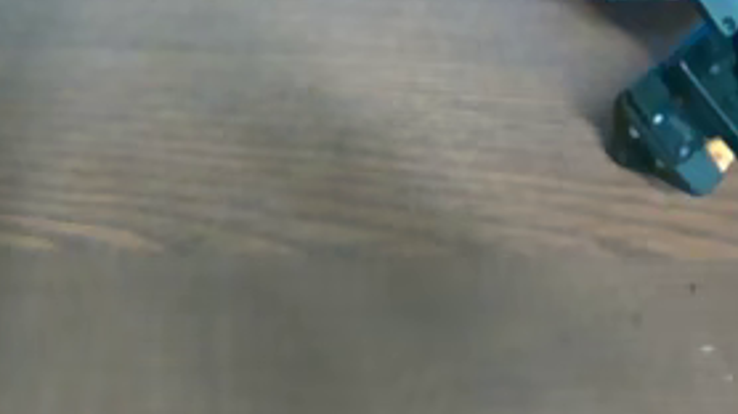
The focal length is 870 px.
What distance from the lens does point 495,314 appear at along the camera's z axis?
466 mm

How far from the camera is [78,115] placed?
0.513 meters

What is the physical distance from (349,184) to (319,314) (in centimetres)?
8.3

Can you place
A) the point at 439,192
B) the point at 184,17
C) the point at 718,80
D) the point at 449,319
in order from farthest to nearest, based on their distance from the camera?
the point at 184,17
the point at 439,192
the point at 449,319
the point at 718,80

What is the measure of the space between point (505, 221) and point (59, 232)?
0.823 feet

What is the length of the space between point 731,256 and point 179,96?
0.333 metres

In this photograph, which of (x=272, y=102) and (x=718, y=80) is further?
(x=272, y=102)

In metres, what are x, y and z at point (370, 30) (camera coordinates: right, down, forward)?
(0.000, -0.113, 0.559)

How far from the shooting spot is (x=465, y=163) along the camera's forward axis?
0.512 meters

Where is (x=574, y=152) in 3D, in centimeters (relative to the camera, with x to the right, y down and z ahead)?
(12.1, -3.2, 52.1)

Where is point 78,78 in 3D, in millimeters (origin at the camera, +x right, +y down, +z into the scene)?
(-181, -80, 527)

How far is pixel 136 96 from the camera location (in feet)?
1.714

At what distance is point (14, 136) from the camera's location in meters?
0.503

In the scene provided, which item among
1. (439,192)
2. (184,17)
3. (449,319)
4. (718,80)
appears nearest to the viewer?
(718,80)

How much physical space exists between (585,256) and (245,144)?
20.5 centimetres

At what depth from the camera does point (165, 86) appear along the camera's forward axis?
0.527 metres

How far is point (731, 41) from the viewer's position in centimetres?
43.1

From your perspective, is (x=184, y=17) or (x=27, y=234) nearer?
(x=27, y=234)

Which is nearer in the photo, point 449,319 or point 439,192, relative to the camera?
point 449,319

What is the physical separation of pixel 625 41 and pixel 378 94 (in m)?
0.166

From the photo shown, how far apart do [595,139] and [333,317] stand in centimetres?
19.6

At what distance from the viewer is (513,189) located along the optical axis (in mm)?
506

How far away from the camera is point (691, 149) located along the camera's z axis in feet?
1.475
